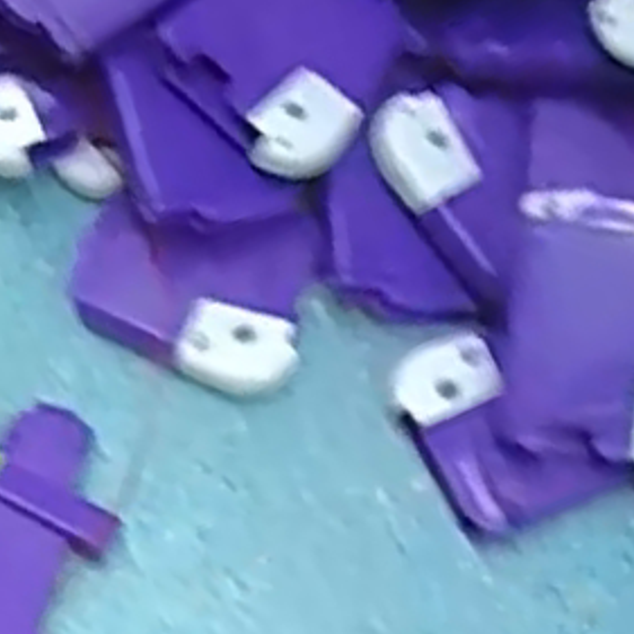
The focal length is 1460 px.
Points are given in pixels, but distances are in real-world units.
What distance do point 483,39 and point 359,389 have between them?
95 millimetres

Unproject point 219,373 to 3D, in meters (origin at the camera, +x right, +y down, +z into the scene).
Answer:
(-0.025, 0.014, 0.373)

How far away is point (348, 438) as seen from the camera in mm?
371

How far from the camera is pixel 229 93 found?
0.371m

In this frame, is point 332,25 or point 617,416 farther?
point 332,25

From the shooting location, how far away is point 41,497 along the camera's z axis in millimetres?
356

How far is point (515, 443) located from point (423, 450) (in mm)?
24

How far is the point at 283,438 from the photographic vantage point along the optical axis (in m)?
0.372

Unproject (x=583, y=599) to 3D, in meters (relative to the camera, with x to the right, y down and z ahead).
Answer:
(0.066, 0.070, 0.360)

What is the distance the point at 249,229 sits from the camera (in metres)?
0.380

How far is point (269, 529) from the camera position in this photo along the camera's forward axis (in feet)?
1.194

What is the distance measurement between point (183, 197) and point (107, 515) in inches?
3.25

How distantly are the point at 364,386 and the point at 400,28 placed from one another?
9.7cm

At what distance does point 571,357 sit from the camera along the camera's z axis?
14.12 inches

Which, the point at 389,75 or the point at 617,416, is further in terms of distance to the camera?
the point at 389,75

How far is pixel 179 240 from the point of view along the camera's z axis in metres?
0.377

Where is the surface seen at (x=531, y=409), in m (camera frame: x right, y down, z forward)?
(0.052, 0.023, 0.358)

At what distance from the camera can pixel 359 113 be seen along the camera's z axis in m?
0.379

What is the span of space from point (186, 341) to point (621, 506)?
11.7 centimetres

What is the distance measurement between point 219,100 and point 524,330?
3.77 inches
